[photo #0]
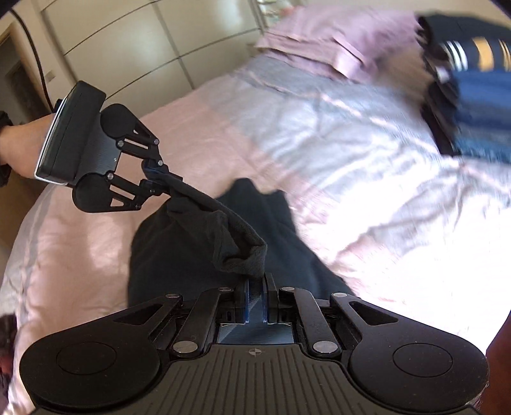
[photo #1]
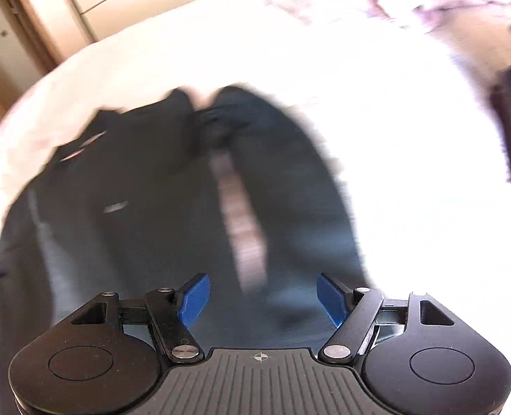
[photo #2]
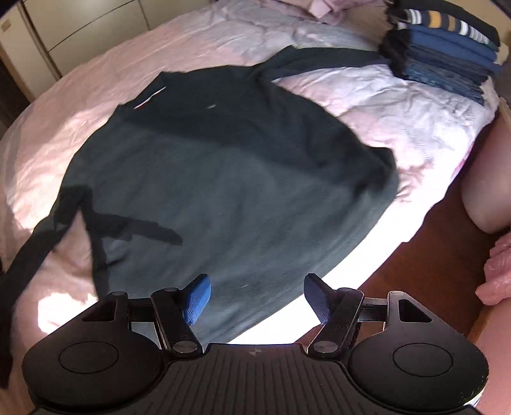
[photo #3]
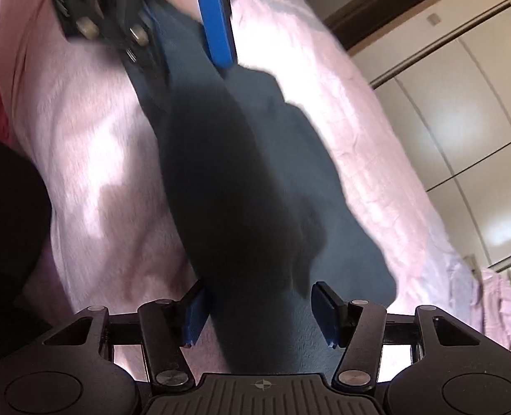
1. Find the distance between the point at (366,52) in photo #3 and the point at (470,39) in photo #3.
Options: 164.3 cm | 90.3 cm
90.3 cm
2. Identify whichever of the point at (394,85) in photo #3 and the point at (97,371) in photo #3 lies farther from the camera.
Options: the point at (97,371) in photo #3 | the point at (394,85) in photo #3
the point at (394,85) in photo #3
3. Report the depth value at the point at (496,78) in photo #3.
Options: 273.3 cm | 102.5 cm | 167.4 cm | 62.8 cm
167.4 cm
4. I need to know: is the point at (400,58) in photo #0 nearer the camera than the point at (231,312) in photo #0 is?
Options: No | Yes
No
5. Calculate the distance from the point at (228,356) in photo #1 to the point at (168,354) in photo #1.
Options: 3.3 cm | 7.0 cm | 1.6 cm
1.6 cm
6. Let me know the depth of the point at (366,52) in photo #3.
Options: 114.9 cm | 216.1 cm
216.1 cm
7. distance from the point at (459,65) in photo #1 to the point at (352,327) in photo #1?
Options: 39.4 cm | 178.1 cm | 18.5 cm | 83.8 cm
39.4 cm
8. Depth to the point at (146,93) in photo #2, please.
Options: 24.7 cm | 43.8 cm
43.8 cm
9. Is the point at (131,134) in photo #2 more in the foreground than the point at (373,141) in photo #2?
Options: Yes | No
No
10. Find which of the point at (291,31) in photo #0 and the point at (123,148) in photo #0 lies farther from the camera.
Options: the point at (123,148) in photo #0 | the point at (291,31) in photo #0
the point at (291,31) in photo #0
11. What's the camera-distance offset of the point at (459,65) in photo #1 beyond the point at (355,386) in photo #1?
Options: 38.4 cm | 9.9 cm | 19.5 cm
19.5 cm
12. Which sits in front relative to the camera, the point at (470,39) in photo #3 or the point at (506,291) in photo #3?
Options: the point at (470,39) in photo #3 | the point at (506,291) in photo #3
the point at (506,291) in photo #3
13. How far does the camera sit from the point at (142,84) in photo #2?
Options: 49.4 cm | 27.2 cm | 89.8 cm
49.4 cm
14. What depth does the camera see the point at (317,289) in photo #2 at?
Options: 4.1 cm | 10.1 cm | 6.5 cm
10.1 cm
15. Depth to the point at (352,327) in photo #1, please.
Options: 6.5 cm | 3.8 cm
6.5 cm
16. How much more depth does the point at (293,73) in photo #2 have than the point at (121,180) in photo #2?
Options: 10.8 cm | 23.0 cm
10.8 cm
